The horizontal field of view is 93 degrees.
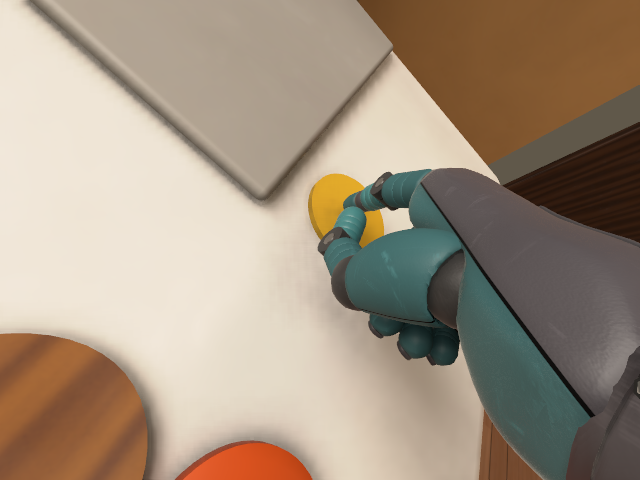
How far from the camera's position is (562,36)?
106.5cm

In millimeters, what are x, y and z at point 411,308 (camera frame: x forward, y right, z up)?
(85, 26, -19)

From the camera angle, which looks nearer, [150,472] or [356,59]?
[150,472]

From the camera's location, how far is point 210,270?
15.6cm

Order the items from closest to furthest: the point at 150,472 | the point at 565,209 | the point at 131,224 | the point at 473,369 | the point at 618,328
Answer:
the point at 618,328 < the point at 473,369 < the point at 150,472 < the point at 131,224 < the point at 565,209

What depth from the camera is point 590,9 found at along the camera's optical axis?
39.16 inches

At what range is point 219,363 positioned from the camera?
5.64 inches

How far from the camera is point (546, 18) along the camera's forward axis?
1.051 m

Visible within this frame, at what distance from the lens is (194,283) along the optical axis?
14.9 centimetres

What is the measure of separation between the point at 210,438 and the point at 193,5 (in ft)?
0.819

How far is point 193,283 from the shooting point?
0.149 meters

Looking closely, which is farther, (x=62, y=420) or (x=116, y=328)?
(x=116, y=328)

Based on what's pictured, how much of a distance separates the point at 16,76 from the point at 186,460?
0.183 m

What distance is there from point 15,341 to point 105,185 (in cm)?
7.1

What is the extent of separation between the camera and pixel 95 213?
13.5 cm

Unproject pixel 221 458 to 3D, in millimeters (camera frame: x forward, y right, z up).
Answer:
(122, -40, -88)

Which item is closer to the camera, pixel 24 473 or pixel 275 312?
pixel 24 473

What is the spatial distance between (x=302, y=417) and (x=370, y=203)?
0.121m

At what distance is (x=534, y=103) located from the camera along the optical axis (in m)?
1.233

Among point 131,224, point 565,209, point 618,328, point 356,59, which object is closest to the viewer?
point 618,328

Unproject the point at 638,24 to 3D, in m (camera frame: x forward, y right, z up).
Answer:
(0.975, 1.026, 0.694)

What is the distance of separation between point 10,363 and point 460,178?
0.164m

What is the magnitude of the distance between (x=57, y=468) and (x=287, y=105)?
0.216m
